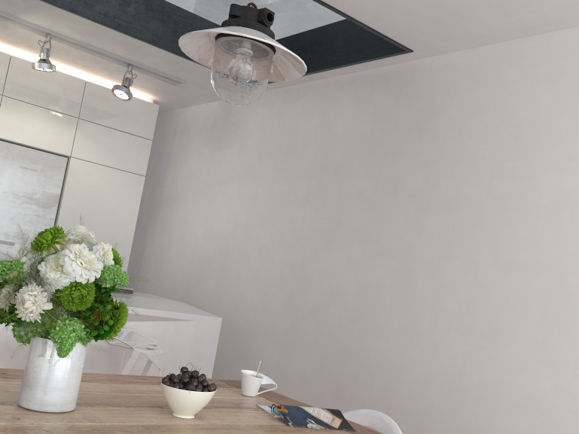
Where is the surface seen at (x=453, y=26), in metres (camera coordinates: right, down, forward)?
(0.80, -0.93, 3.26)

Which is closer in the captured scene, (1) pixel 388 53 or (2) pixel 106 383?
(2) pixel 106 383

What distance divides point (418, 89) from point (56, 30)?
2408 mm

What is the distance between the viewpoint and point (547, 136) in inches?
119

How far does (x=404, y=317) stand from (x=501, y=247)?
0.67m

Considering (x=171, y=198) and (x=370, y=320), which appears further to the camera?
(x=171, y=198)

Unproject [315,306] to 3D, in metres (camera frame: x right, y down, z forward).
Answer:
(0.16, 0.54, 4.04)

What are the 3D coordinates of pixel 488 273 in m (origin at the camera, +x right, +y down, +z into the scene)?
(0.94, 0.27, 3.11)

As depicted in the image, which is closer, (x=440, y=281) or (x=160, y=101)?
(x=440, y=281)

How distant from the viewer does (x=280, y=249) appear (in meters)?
4.43

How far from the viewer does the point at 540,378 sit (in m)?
2.79

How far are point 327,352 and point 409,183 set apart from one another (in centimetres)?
110

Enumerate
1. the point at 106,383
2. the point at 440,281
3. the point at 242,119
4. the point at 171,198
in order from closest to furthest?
the point at 106,383 < the point at 440,281 < the point at 242,119 < the point at 171,198

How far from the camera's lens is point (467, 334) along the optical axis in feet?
10.3

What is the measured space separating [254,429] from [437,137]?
2.24 m

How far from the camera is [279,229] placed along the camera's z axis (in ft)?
14.7

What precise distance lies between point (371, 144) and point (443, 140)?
1.78ft

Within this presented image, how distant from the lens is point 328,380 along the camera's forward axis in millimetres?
3818

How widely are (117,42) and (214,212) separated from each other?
56.2 inches

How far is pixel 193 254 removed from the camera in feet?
17.4

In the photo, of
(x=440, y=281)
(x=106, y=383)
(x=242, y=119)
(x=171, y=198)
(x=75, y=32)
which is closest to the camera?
(x=106, y=383)

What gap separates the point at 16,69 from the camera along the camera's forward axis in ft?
16.6

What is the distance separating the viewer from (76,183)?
17.5 feet
